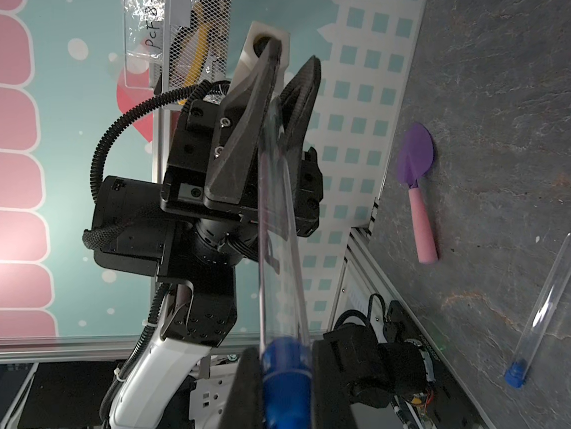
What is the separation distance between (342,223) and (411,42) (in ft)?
1.228

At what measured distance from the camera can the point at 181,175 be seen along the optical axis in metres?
0.211

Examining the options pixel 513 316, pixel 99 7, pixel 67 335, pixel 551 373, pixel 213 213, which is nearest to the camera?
pixel 213 213

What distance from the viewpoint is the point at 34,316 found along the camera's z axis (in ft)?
2.349

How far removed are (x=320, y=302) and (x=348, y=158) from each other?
1.138 feet

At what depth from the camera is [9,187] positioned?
1.964 feet

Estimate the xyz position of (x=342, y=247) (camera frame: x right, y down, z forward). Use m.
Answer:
(0.132, 0.068, 0.792)

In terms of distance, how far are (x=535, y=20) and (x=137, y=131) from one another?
599 millimetres

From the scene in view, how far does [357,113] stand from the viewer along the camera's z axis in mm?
663

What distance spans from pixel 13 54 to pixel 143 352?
0.500 metres

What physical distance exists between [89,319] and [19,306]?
0.433ft

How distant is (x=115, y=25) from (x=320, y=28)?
34.7cm

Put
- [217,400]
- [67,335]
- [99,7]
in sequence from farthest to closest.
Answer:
[67,335] > [99,7] > [217,400]

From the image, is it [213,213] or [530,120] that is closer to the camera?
[213,213]

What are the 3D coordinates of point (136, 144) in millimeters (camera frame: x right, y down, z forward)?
(-277, -123, 610)

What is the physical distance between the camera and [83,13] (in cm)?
50.8

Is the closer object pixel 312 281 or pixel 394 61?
pixel 394 61

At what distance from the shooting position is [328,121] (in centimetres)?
65.9

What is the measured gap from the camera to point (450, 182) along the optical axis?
46.5cm

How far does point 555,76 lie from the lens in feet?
1.060

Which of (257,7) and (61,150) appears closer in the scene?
(257,7)

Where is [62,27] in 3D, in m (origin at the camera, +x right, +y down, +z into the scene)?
(-0.358, -0.280, 0.511)

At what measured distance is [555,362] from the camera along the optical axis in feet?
1.078
